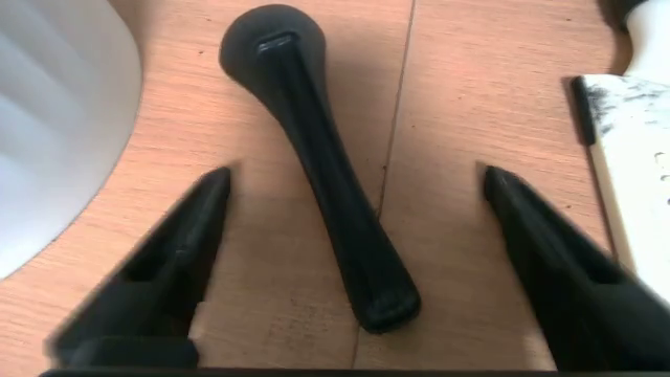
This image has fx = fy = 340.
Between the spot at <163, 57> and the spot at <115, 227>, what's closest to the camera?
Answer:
the spot at <115, 227>
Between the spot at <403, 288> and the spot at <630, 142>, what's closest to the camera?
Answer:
the spot at <403, 288>
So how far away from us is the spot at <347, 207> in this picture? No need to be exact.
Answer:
5 inches
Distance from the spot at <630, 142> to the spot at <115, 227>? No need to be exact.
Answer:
8 inches
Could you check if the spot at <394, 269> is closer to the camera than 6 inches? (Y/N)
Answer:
Y
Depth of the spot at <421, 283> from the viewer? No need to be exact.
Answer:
5 inches
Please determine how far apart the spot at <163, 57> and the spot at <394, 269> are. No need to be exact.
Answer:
6 inches
